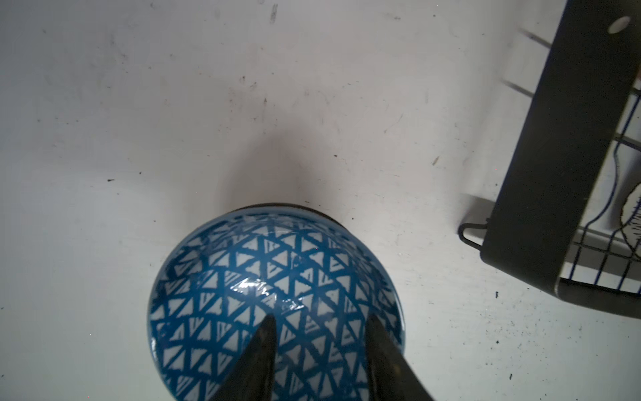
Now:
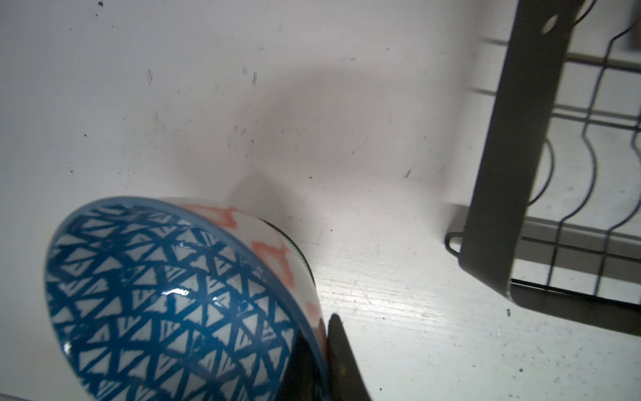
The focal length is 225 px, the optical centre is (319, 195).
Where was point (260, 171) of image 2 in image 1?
[273, 142]
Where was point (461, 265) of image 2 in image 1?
[484, 258]
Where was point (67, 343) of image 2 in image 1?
moved
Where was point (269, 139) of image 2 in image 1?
[288, 101]
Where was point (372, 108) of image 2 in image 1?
[410, 83]
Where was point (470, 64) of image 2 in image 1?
[505, 53]
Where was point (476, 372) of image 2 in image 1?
[464, 348]
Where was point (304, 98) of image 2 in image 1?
[337, 56]
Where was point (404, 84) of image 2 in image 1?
[444, 61]
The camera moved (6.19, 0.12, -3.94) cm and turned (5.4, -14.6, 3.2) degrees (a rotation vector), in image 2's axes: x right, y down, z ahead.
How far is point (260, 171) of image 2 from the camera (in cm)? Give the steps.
In image 1: (273, 142)
Lens distortion: small
Corrected for the turn = (273, 142) rotated by (-5.4, 14.6, -3.2) degrees = (329, 166)
Shift in x = 329 - 260 = 69 px
Pixels from centre = 329 - 319 = 10 px
Depth = (focal length * move right - pixels from centre * move ahead) / shift = (225 * 6.19 - 10 * (-3.94)) / 69 = (1392.75 - (-39.4)) / 69 = 1432.15 / 69 = 20.8 cm
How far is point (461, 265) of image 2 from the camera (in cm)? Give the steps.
In image 1: (484, 258)
Lens distortion: small
Corrected for the turn = (484, 258) rotated by (-5.4, 14.6, -3.2) degrees = (610, 289)
Shift in x = 610 - 461 = 149 px
Pixels from centre = 610 - 319 = 291 px
Depth = (focal length * move right - pixels from centre * move ahead) / shift = (225 * 6.19 - 291 * (-3.94)) / 149 = (1392.75 - (-1146.54)) / 149 = 2539.29 / 149 = 17.0 cm
